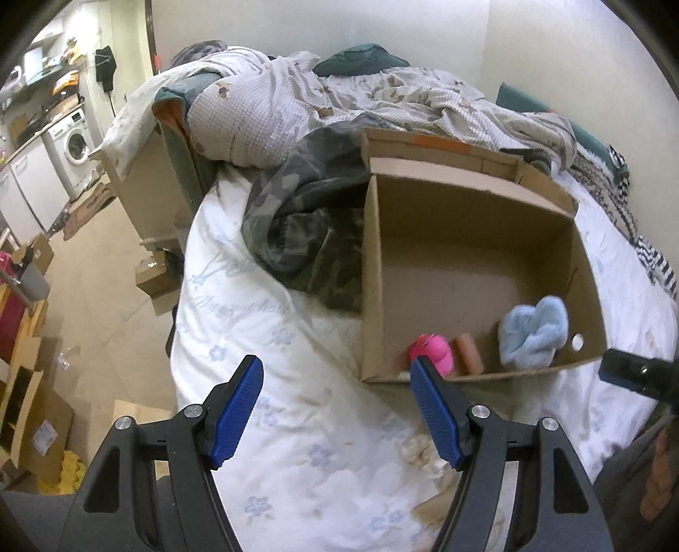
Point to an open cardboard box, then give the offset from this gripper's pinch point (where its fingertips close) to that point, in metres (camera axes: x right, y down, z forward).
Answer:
(475,212), offset (0.159, -0.121, 0.128)

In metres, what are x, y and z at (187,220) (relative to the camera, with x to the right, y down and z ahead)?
(-0.500, -0.230, 0.753)

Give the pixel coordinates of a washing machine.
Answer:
[72, 149]

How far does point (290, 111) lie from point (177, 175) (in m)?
0.264

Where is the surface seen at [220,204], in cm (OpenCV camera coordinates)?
(-20.2, -14.6, 40.8)

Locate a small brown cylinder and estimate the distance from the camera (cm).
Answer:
[469, 359], 25.1 cm

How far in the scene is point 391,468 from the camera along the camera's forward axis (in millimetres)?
194

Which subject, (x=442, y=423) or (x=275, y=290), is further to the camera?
(x=275, y=290)

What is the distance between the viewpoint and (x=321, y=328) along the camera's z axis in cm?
27.9

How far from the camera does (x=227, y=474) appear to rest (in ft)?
0.583

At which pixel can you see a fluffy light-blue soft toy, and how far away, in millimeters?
[533, 331], 206 millimeters

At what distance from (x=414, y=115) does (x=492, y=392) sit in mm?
608

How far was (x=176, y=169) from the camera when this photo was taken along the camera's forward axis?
418 millimetres

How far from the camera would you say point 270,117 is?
37.0 cm

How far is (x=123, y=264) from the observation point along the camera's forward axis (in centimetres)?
92.3

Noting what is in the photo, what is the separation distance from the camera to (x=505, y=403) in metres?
0.226

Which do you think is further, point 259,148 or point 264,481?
point 259,148

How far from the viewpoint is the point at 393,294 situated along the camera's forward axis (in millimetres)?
293

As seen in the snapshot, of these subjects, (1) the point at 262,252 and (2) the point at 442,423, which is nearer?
(2) the point at 442,423

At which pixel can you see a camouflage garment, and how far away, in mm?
[306, 229], 297 mm

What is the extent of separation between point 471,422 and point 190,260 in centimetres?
37.7

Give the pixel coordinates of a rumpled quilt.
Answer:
(340,106)

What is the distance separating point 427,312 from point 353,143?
289mm
